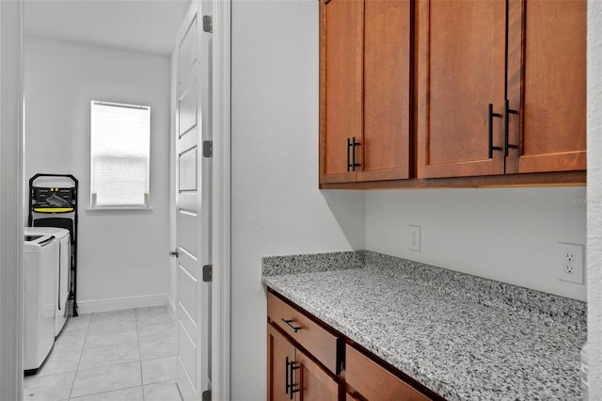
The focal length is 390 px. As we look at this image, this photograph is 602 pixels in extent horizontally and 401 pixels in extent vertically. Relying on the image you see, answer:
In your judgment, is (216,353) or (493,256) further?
(216,353)

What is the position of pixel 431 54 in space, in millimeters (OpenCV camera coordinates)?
(411, -461, 1241)

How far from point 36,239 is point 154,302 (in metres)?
1.72

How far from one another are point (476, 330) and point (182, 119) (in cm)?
192

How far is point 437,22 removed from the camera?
1.22 m

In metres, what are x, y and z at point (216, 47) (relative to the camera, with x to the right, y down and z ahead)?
(-0.37, -0.67, 1.73)

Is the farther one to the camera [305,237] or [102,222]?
[102,222]

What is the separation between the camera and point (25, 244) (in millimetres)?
2568

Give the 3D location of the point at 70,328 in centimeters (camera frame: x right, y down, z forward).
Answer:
(-207, 115, 352)

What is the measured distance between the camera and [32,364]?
2.60 meters

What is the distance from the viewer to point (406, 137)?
1331 mm

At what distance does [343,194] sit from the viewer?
2.00 metres

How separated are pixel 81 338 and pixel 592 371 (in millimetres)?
3724

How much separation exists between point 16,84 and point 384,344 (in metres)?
1.60

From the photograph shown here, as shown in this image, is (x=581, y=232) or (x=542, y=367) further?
(x=581, y=232)

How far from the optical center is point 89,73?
3.93m

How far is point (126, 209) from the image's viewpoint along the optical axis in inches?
161

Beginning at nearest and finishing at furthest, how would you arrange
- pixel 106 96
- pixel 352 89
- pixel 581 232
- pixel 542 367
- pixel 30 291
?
pixel 542 367 < pixel 581 232 < pixel 352 89 < pixel 30 291 < pixel 106 96

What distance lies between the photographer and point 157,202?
426cm

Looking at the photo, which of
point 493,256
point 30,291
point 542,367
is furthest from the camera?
point 30,291

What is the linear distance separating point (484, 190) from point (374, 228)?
2.18 ft

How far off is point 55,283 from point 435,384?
315 cm

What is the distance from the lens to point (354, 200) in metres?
2.03
